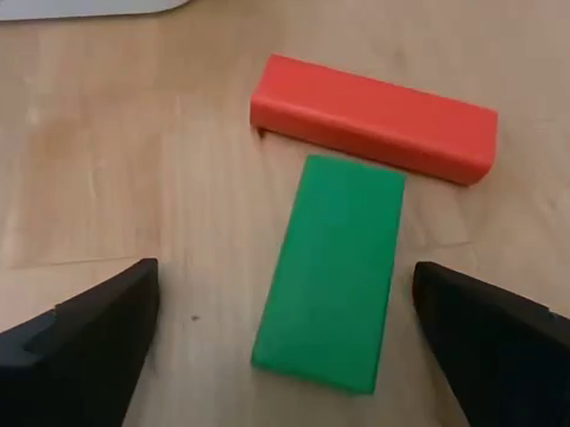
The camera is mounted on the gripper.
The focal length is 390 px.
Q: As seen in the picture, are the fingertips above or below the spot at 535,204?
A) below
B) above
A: A
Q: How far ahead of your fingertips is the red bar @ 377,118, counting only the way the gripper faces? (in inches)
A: 0.7 inches
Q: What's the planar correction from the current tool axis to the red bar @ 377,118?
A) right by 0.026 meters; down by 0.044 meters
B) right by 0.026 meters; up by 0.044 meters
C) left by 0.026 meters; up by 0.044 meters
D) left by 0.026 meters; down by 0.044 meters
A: B
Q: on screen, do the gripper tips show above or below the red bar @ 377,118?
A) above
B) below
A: B
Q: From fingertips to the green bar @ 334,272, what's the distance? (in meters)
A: 0.020 meters
